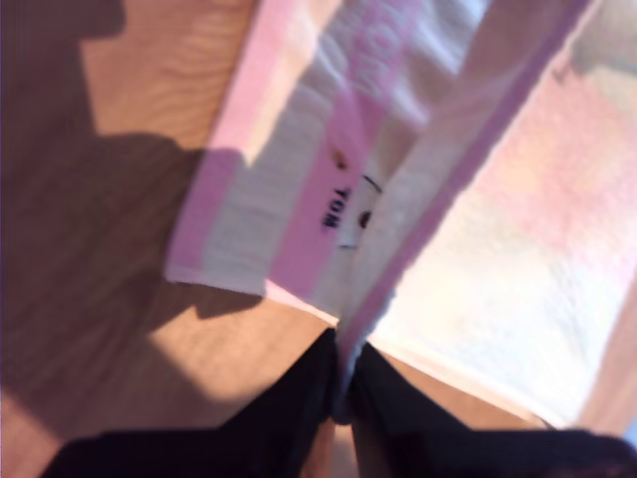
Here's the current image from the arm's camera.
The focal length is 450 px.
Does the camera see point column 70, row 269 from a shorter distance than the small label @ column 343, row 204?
Yes
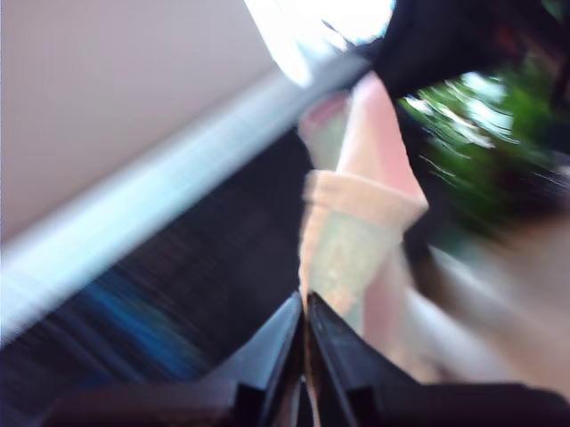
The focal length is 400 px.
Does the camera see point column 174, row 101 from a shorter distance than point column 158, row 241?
No
